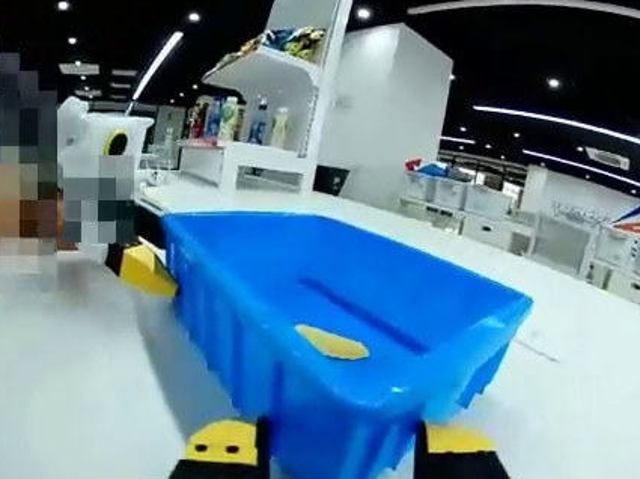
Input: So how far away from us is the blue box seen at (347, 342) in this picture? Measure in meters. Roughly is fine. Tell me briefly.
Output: Looking through the camera, the blue box seen at (347, 342) is about 0.21 m away.
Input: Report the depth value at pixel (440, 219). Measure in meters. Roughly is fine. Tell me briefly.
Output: From the viewpoint of this photo, pixel (440, 219) is 2.54 m away.
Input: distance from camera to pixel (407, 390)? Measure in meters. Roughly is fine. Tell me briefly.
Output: Along the camera's viewing axis, pixel (407, 390) is 0.07 m out.
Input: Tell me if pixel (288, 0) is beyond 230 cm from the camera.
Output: no
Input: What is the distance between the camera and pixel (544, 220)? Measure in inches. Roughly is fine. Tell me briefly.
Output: Pixel (544, 220) has a depth from the camera of 69 in.
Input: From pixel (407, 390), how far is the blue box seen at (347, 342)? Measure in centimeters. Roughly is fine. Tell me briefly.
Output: Pixel (407, 390) and the blue box seen at (347, 342) sit about 14 cm from each other.
